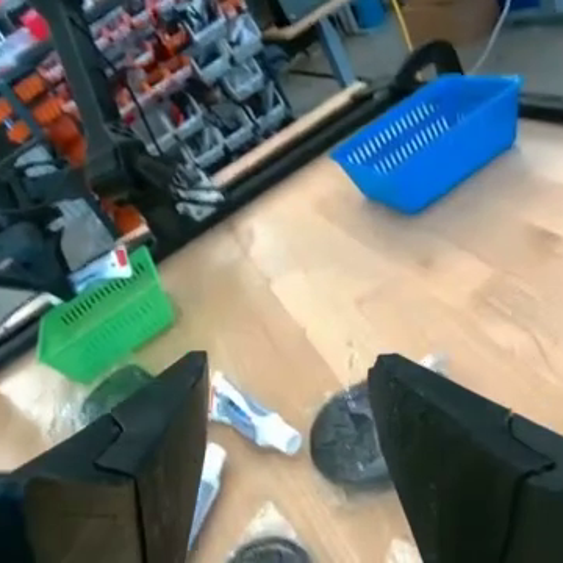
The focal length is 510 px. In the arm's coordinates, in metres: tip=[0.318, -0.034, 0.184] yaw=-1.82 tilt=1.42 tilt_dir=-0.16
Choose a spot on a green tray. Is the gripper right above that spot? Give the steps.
Green tray: pixel (119, 313)
Spot straight below the gripper: below the image
Error right in the image ≈ -0.227 m
Error up in the image ≈ 0.350 m
Image right, in the arm's axes = (cos(yaw), sin(yaw)) = (cos(-1.82), sin(-1.82)) = (-0.247, -0.969)
Image up, in the arm's axes = (-sin(yaw), cos(yaw)) = (0.969, -0.247)
Move = error right × image right + error up × image up = -0.227 × (-0.247, -0.969) + 0.350 × (0.969, -0.247) = (0.395, 0.134) m
Goal = tip + move = (0.318, -0.034) + (0.395, 0.134) = (0.713, 0.100) m
Length of the move = √(0.395² + 0.134²) = 0.417 m
Lined up (within 0.02 m)? 0.417 ≥ 0.02, so no
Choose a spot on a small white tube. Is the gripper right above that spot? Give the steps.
Small white tube: pixel (258, 423)
Spot straight below the gripper: below the image
Error right in the image ≈ -0.093 m
Error up in the image ≈ 0.165 m
Image right, in the arm's axes = (cos(yaw), sin(yaw)) = (cos(-1.82), sin(-1.82)) = (-0.247, -0.969)
Image up, in the arm's axes = (-sin(yaw), cos(yaw)) = (0.969, -0.247)
Move = error right × image right + error up × image up = -0.093 × (-0.247, -0.969) + 0.165 × (0.969, -0.247) = (0.183, 0.049) m
Goal = tip + move = (0.318, -0.034) + (0.183, 0.049) = (0.501, 0.015) m
Length of the move = √(0.183² + 0.049²) = 0.189 m
Lined up (within 0.02 m)? 0.189 ≥ 0.02, so no
